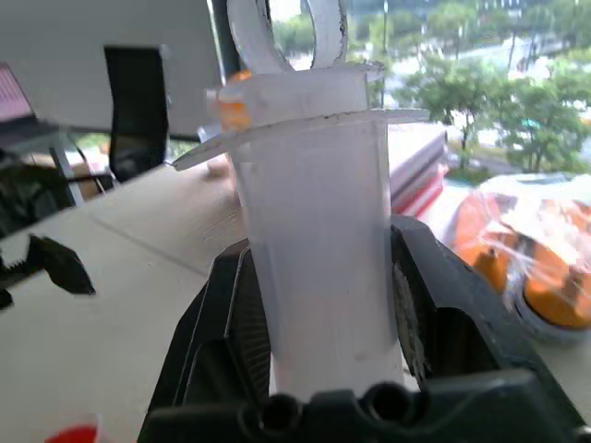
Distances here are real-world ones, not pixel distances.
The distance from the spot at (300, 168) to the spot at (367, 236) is 2.2 centimetres.
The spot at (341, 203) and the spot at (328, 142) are 1.3 centimetres apart.
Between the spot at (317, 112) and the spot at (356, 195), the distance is 1.9 centimetres.
